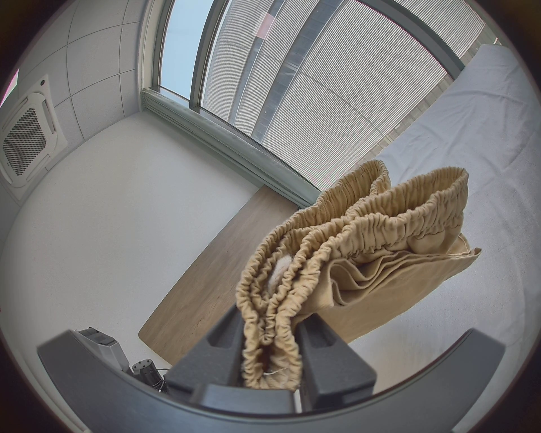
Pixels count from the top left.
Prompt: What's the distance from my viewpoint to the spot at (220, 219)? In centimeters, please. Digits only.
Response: 110.3

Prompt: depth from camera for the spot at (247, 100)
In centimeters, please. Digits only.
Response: 102.3

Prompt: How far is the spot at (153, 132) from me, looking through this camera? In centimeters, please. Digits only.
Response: 124.5

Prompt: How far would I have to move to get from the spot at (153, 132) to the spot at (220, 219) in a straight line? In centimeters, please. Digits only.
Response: 137.8

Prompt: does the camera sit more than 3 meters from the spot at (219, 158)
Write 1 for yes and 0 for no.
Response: 0

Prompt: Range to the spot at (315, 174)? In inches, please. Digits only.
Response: 46.8

